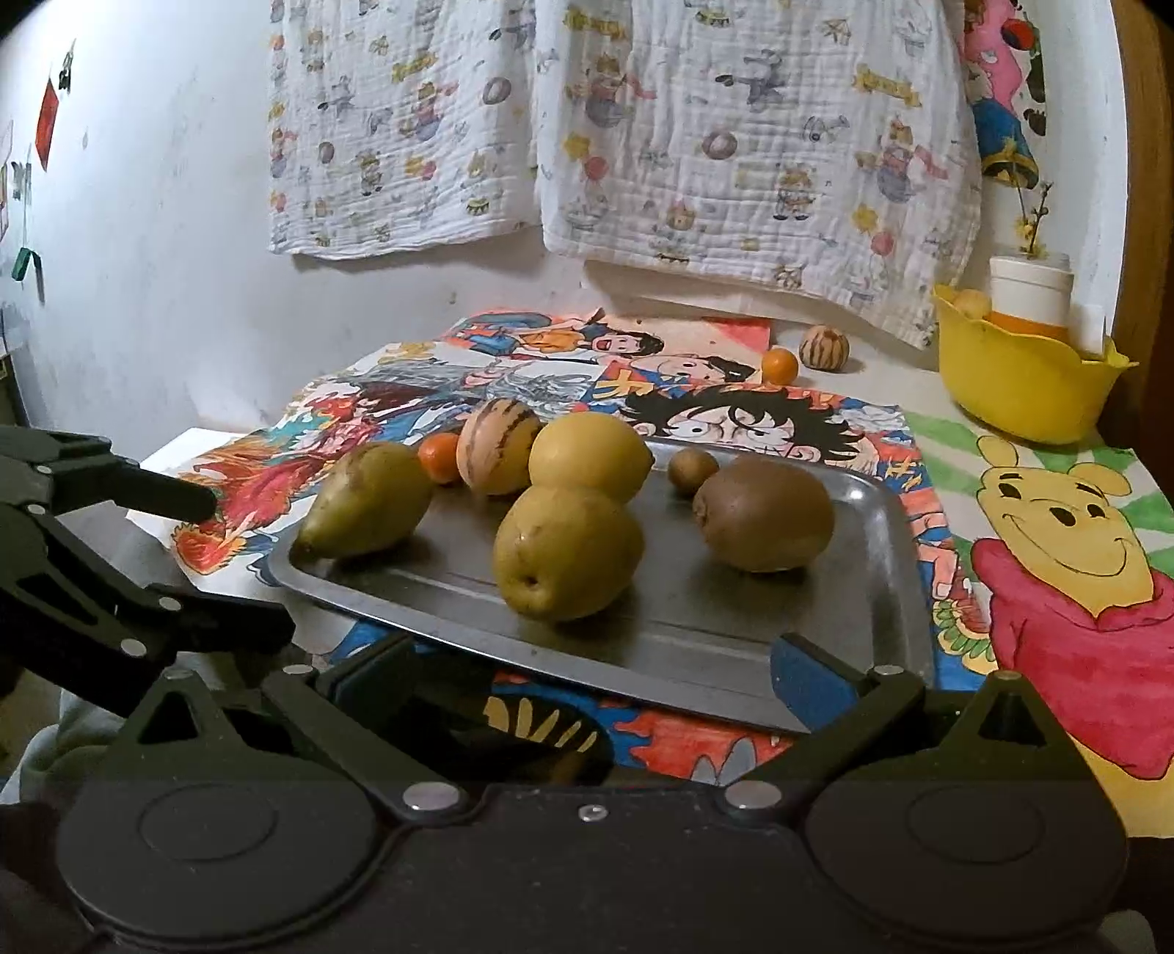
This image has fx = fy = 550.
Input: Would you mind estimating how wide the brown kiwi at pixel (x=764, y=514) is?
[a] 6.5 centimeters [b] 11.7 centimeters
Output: [a]
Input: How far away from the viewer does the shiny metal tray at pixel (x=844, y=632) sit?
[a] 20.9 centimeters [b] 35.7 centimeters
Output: [a]
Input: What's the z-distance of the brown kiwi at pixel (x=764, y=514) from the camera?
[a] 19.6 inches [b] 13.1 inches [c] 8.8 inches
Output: [c]
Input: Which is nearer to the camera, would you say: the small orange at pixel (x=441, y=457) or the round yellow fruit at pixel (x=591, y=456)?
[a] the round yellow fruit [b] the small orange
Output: [a]
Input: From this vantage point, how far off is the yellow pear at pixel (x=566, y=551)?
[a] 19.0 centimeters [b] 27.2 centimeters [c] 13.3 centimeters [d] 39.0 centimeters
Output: [a]
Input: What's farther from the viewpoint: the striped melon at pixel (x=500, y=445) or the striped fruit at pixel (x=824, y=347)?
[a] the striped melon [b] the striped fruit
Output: [b]
